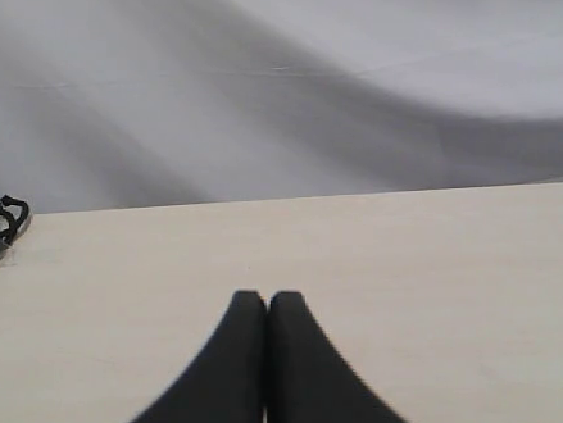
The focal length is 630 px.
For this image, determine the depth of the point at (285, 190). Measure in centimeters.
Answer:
88.5
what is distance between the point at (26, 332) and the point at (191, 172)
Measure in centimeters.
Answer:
41.3
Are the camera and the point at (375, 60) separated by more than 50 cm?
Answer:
yes
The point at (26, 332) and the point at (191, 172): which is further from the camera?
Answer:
point at (191, 172)
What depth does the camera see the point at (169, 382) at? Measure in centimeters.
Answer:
43.3
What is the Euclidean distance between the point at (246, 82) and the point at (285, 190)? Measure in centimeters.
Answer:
16.6
